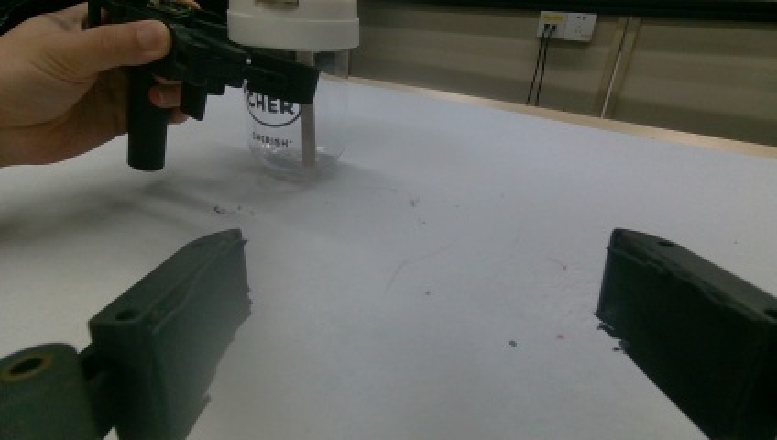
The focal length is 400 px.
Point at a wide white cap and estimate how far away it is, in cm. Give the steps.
Location: (284, 24)
Edges: (228, 25), (358, 25)
Size in pixels = 358 - 228 = 130 px
Actual size ≈ 7.7 cm
Depth = focal length · actual size / size in pixels = 400 · 7.7 / 130 = 23.7 cm
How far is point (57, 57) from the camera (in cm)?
20.0
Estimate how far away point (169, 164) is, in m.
0.331
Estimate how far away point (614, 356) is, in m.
0.165
